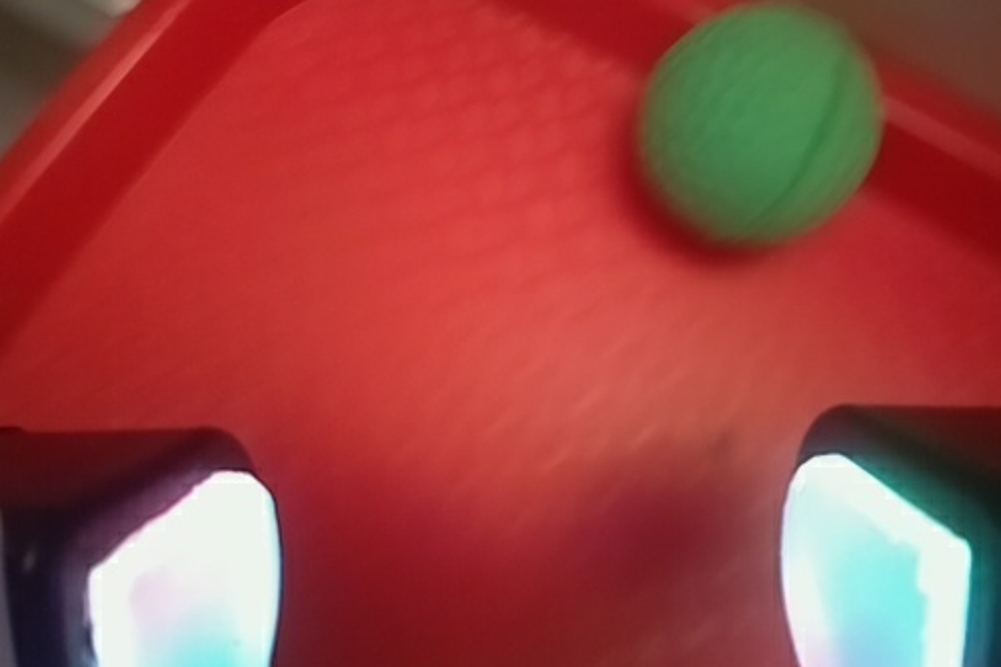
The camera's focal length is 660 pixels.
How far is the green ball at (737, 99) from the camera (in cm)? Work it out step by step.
Actual size ~ 4.0 cm
Edge pixels: (678, 40), (842, 204)
Apparent size = sqrt((842 - 678)**2 + (204 - 40)**2) = 232 px
Distance = focal length * actual size / apparent size = 660 * 4.0 / 232 = 11.4 cm
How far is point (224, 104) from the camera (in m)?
0.14
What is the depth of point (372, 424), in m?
0.12
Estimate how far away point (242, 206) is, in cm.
13.7
